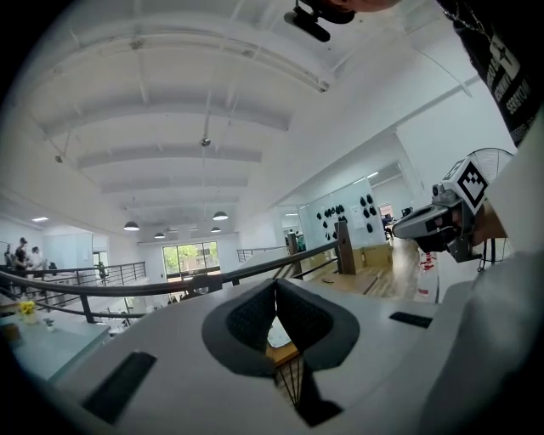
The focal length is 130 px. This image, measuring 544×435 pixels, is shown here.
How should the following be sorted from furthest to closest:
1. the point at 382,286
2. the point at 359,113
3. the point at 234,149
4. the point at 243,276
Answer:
the point at 234,149, the point at 382,286, the point at 359,113, the point at 243,276

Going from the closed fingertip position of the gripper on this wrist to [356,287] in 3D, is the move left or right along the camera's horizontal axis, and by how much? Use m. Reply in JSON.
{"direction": "right", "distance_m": 0.610}

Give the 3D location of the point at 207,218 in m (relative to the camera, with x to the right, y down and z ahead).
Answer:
(-3.141, 0.106, 5.868)

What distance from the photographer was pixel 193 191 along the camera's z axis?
4427 mm

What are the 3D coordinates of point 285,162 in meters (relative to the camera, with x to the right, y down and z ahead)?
(0.293, -1.241, 2.811)

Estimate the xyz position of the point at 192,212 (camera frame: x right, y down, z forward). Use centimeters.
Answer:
(-379.1, -17.9, 553.3)

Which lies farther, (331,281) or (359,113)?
(359,113)

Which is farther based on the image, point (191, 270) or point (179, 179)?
point (191, 270)

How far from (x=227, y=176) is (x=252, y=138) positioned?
187.6cm

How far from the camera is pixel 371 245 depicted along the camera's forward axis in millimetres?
2709

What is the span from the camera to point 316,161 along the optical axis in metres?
2.077

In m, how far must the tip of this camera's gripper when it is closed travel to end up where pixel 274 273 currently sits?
2.733

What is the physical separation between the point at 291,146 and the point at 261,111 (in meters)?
0.951

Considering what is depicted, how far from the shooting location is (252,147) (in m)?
3.242

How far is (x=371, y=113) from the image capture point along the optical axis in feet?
3.653

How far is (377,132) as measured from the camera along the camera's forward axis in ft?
3.718

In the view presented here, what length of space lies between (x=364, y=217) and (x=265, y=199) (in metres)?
2.823

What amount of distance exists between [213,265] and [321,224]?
5.349 meters

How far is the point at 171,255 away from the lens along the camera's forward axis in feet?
16.860

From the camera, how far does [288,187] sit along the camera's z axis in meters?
2.813

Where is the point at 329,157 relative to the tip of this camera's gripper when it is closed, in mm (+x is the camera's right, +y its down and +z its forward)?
(902, -999, 1741)

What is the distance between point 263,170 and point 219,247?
430.3cm

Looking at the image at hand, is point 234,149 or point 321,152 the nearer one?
point 321,152

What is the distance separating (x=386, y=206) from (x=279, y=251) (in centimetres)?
607.2

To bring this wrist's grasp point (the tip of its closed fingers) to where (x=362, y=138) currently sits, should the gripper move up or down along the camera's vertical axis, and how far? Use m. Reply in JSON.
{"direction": "up", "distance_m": 1.090}

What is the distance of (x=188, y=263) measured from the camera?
17.565ft

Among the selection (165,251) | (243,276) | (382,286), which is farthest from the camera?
(165,251)
